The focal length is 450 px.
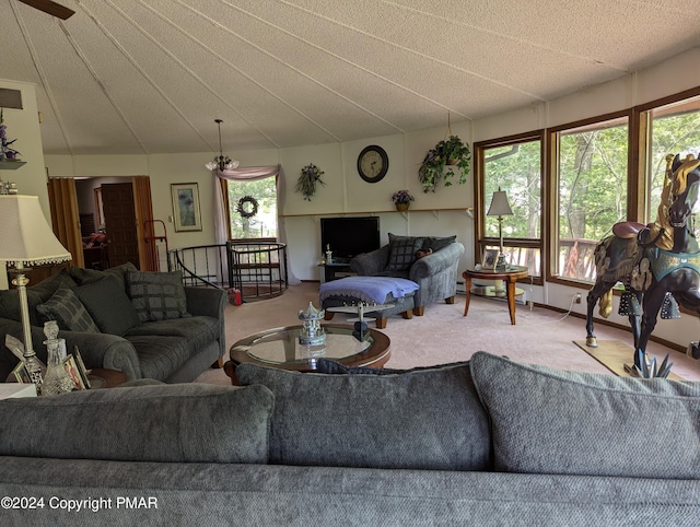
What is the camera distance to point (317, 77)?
4.72 m

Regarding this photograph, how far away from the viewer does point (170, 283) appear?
3.47 metres

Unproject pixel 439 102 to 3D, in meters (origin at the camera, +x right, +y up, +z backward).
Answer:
(1.04, 1.89, -5.29)

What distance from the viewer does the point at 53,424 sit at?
0.93m

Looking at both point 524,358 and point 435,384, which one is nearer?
point 435,384

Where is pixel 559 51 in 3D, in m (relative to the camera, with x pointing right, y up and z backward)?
(1.70, 1.72, -3.67)

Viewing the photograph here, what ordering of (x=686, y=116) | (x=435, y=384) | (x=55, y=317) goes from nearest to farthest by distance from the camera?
(x=435, y=384), (x=55, y=317), (x=686, y=116)

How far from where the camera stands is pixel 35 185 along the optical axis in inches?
177

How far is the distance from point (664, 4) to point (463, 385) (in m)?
3.21

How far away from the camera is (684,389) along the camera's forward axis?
843 mm

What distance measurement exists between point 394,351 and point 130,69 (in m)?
3.91

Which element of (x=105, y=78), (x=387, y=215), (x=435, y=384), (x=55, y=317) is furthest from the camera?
(x=387, y=215)

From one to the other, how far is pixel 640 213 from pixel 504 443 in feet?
13.3

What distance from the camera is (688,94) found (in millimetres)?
3504

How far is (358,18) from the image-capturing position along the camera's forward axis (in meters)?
3.40

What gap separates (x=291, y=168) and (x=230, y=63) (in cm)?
343

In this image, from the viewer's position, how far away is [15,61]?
14.1 feet

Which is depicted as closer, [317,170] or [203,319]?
[203,319]

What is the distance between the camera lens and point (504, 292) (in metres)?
5.05

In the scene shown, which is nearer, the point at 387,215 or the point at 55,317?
the point at 55,317

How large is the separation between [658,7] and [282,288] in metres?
5.81

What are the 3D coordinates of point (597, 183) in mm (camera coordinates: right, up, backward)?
(2547, 827, -4641)

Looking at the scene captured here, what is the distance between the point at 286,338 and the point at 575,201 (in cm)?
366
